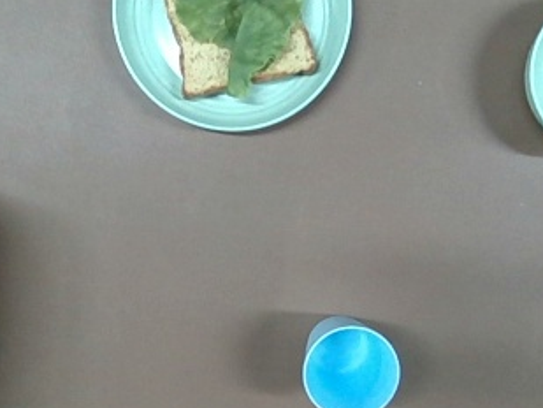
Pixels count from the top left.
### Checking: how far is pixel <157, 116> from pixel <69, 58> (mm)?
Roughly 91 millimetres.

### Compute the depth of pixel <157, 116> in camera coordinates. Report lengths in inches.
Approximately 23.7 inches.

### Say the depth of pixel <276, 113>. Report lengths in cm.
Around 58.7 centimetres.

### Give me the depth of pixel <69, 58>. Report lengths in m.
Approximately 0.597 metres.

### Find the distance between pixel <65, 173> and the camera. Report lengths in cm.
Approximately 60.3 centimetres.

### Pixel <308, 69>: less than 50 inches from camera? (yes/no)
yes

